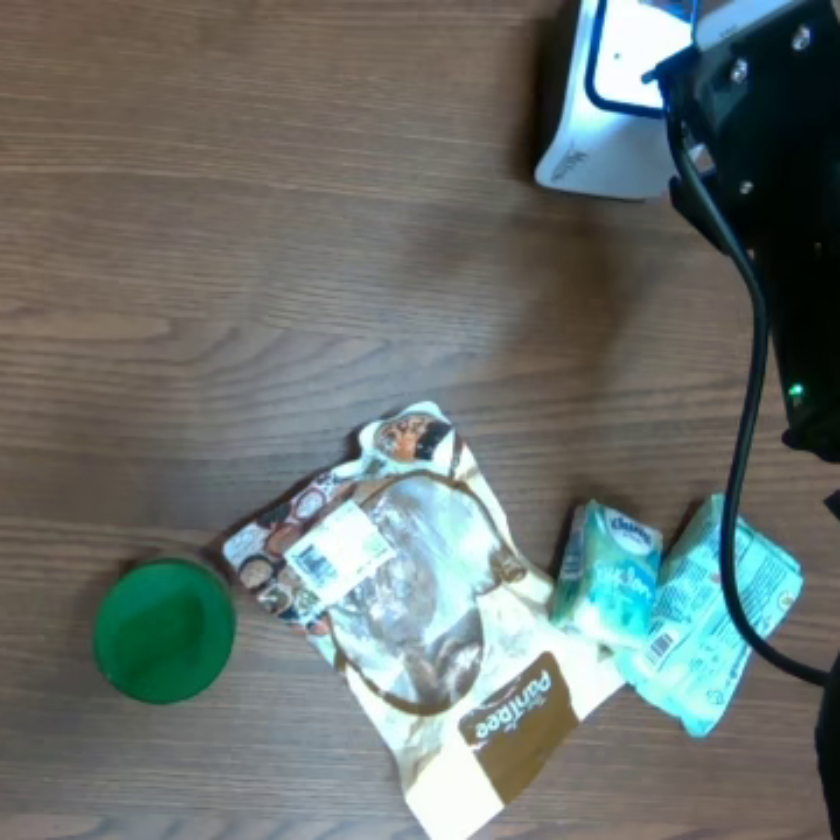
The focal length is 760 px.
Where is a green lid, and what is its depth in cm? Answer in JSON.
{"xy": [164, 626], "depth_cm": 35.7}
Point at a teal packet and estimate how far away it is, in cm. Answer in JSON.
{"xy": [610, 561], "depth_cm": 43.2}
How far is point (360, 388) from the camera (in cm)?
46.2
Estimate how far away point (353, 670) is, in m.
0.440
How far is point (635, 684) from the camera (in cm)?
45.7
